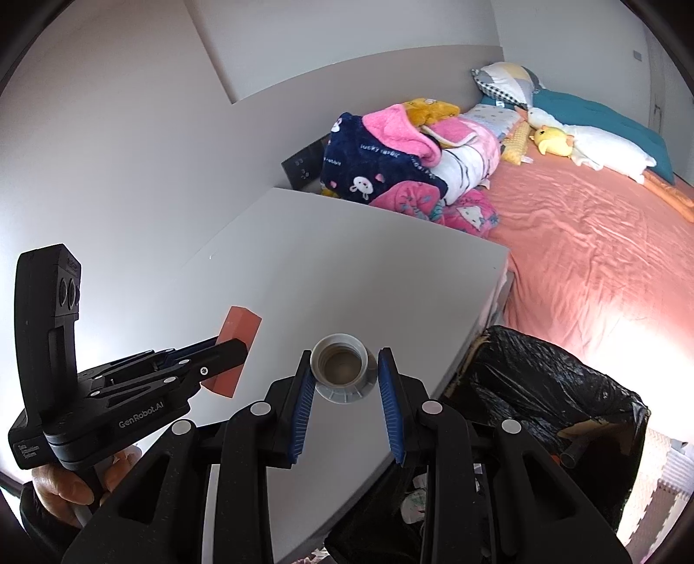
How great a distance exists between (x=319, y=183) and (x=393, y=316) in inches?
19.20

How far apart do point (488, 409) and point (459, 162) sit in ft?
1.91

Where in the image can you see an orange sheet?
[586, 243]

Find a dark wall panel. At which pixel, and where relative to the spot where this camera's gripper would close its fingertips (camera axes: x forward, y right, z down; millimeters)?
(304,167), offset (455, -105, -335)

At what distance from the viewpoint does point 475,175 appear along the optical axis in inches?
24.88

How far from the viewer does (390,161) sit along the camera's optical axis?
1.556ft

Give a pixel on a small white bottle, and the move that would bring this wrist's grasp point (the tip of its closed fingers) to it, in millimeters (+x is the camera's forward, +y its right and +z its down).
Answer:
[341, 369], offset (-11, -4, -1)

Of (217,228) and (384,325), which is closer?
(384,325)

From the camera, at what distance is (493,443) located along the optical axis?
6.2 cm

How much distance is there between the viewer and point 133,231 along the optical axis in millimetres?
359

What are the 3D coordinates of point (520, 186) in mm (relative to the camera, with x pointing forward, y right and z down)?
(741, 610, -372)

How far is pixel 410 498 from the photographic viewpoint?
0.34m

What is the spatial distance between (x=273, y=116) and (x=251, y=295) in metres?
0.41

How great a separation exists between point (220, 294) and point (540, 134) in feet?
4.55

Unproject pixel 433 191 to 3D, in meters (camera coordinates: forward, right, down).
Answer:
(0.449, 0.159, -0.186)

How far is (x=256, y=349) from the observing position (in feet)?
0.96

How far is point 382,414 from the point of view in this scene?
211 mm

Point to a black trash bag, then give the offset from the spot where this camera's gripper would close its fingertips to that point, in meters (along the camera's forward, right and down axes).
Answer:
(551, 391), offset (0.152, 0.294, 0.106)

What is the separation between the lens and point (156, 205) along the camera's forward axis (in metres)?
0.38

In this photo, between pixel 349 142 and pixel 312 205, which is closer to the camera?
pixel 312 205

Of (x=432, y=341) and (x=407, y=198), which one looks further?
(x=407, y=198)
